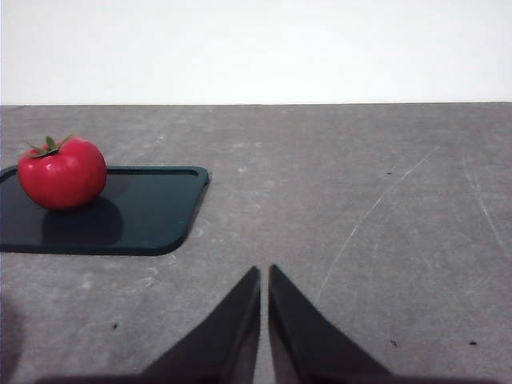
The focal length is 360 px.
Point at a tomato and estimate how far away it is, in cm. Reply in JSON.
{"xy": [63, 173], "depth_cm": 35.2}
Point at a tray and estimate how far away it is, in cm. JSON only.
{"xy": [153, 211], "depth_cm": 38.2}
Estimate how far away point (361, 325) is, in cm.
25.7
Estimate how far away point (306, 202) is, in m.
0.399
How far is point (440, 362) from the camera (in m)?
0.231
